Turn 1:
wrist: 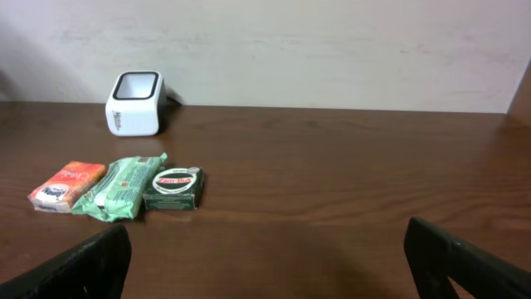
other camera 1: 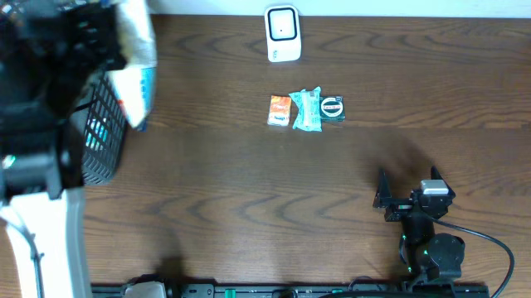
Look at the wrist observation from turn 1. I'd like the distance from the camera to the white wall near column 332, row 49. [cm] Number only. 54.8
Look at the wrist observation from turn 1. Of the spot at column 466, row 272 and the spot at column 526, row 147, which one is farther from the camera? spot at column 526, row 147
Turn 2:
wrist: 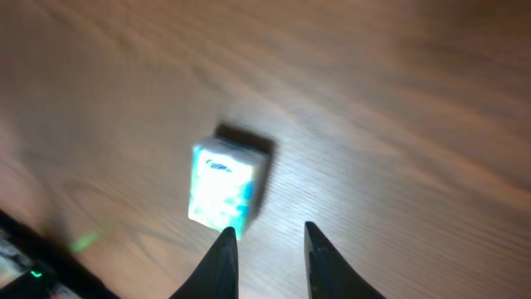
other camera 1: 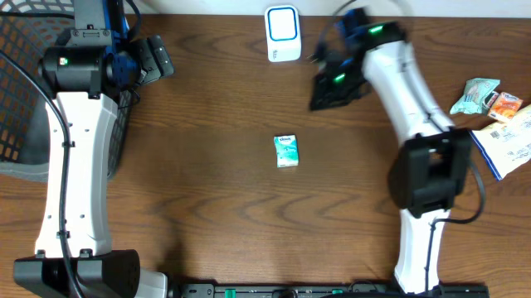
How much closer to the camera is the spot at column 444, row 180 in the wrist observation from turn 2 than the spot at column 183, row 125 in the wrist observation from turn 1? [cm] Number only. 36.1
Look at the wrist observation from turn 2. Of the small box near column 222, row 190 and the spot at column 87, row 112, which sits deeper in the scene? spot at column 87, row 112
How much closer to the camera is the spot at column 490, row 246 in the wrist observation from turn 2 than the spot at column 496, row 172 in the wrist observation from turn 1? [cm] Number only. 24.0
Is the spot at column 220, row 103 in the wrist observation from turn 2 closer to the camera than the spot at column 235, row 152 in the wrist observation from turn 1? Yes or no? yes
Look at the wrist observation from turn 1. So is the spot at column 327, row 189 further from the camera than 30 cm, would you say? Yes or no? yes
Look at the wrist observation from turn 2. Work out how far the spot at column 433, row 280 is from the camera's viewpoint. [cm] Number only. 19.4
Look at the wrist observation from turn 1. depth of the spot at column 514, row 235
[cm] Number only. 30.5
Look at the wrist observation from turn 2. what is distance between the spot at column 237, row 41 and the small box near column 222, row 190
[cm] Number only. 11.0
